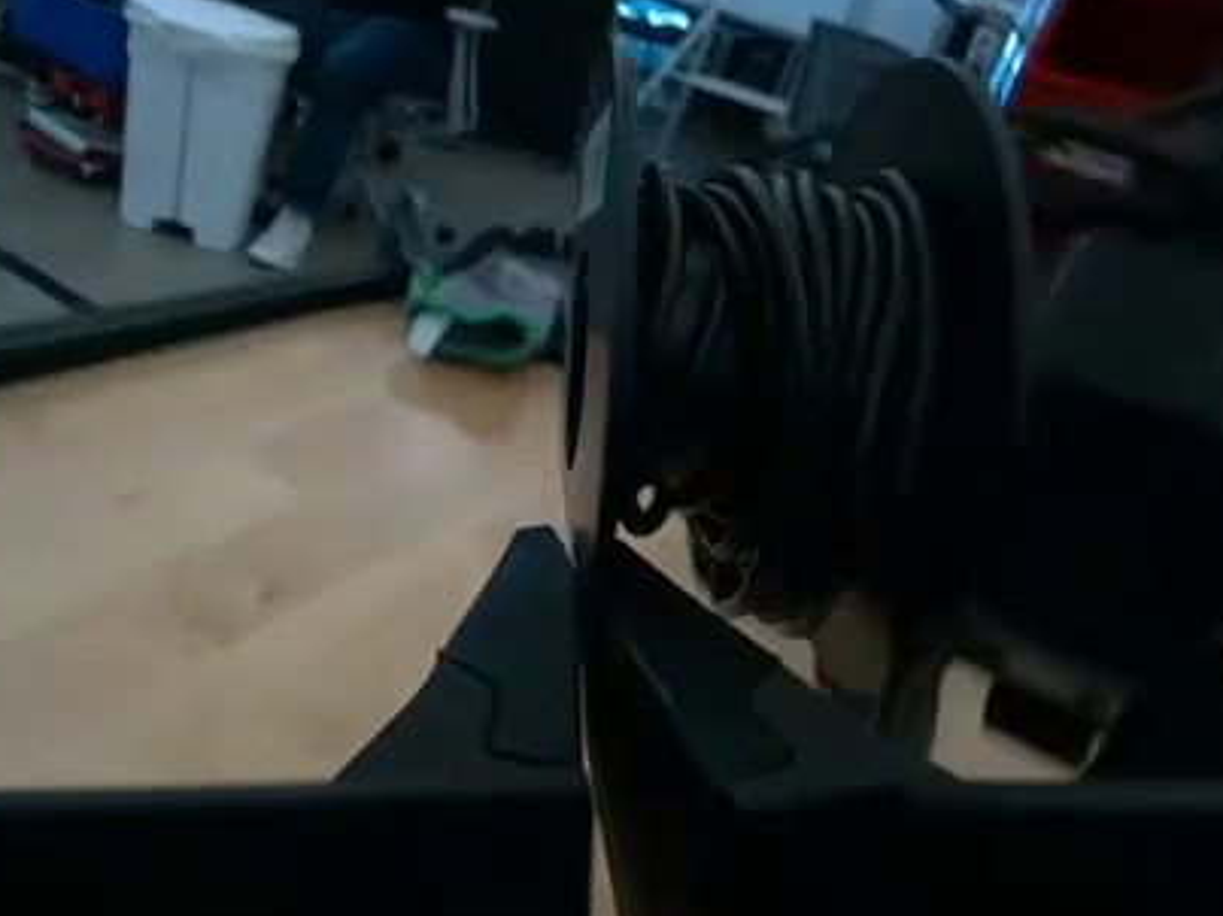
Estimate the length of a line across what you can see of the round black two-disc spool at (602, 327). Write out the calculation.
Real size ≈ 5.4 cm
Edge pixels: (588, 578), (619, 60)
Apparent size = sqrt((619 - 588)^2 + (578 - 60)^2) = 519 px
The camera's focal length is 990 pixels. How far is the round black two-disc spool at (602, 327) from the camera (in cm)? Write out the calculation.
Depth = focal length * real size / apparent size = 990 * 5.4 / 519 = 10.3 cm
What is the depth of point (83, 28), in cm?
299.2
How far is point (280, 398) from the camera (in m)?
0.454
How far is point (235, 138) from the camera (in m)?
2.736
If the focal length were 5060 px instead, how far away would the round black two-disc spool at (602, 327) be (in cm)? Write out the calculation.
Depth = focal length * real size / apparent size = 5060 * 5.4 / 519 = 52.6 cm
